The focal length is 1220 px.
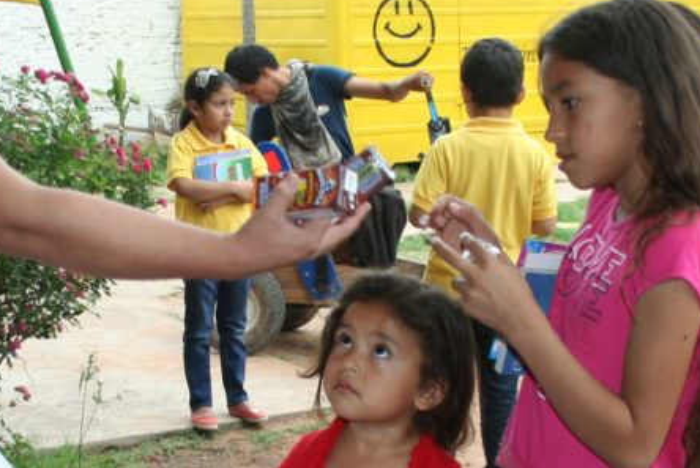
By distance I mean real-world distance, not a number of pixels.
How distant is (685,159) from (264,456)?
12.3 ft

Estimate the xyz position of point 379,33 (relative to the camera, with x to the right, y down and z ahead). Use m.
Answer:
(0.29, -2.02, 12.38)

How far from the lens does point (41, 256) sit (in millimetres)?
2210

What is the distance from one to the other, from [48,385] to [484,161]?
275 centimetres

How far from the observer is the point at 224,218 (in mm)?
5871

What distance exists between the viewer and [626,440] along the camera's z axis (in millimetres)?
2152

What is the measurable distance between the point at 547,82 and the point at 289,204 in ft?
1.79

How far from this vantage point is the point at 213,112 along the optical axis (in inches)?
235

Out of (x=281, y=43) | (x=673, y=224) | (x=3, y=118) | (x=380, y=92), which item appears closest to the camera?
(x=673, y=224)

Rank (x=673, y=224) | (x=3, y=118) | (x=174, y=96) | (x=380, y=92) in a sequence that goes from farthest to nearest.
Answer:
(x=174, y=96) > (x=380, y=92) > (x=3, y=118) > (x=673, y=224)

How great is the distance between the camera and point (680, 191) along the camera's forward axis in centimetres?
221

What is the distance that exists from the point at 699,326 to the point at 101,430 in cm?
408

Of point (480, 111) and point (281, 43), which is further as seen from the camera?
point (281, 43)

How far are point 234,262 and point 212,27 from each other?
12016 mm

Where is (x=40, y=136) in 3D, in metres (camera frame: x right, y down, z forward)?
(-1.15, -0.36, 4.49)

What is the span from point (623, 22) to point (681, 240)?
1.36ft

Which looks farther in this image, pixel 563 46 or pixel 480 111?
pixel 480 111

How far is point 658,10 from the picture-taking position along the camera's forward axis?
2283mm

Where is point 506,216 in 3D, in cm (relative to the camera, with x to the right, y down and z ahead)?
(65, -7, 517)

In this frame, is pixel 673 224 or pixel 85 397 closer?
pixel 673 224

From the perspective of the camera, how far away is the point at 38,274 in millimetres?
4404

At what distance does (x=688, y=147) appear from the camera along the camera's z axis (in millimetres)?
2186

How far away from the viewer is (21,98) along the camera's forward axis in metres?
4.57
